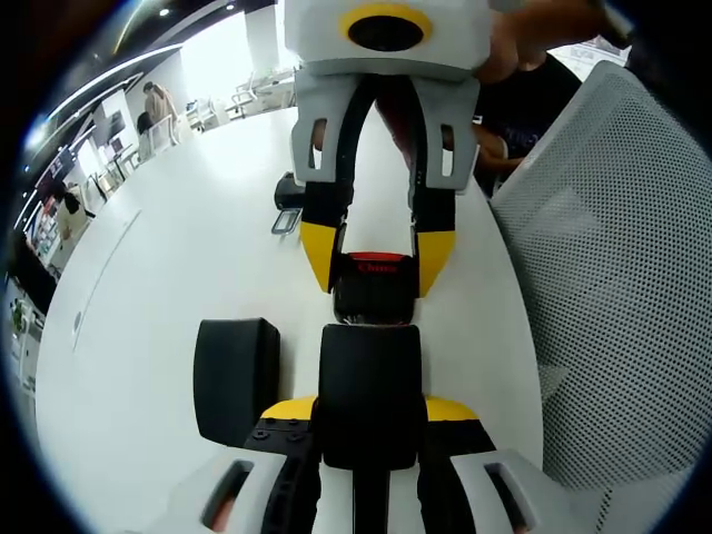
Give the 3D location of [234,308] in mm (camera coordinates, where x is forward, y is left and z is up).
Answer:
(147, 93, -18)

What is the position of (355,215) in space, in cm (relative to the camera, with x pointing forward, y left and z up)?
(19.6, 0.9, 5.8)

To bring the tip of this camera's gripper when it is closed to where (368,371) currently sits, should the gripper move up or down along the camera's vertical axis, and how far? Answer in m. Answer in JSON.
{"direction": "up", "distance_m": 0.021}

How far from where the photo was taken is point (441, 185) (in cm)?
10.9

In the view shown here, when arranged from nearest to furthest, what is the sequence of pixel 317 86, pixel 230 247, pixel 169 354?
pixel 317 86 < pixel 169 354 < pixel 230 247

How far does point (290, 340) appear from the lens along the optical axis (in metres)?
0.14

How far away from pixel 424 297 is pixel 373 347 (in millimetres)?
55

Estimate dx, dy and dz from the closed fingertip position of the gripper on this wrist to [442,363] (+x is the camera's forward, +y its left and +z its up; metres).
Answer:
(0.012, -0.041, 0.012)

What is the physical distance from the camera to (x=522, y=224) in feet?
0.58

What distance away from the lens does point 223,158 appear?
0.987 ft

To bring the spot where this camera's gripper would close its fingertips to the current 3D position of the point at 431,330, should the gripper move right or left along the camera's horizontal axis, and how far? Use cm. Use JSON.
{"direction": "right", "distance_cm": 3.6}

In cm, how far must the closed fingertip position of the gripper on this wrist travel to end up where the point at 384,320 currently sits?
4.1

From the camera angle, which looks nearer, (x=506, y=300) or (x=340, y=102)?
(x=340, y=102)

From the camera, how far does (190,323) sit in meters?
0.14

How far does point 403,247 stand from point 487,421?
134 millimetres

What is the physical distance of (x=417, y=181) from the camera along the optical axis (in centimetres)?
11.2

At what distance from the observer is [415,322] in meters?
0.14

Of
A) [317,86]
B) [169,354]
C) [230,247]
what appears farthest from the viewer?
[230,247]

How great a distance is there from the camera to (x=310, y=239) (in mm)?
125

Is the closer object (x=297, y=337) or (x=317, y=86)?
(x=317, y=86)

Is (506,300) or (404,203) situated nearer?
(506,300)

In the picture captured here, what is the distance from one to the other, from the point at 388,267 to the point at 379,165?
6.63 inches

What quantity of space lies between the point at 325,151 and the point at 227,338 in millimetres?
108

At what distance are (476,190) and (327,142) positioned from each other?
0.18 metres

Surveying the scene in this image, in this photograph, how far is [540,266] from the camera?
0.16 metres

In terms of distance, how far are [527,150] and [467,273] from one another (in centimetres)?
64.5

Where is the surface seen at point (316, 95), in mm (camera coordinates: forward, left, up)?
(86, 25, 92)
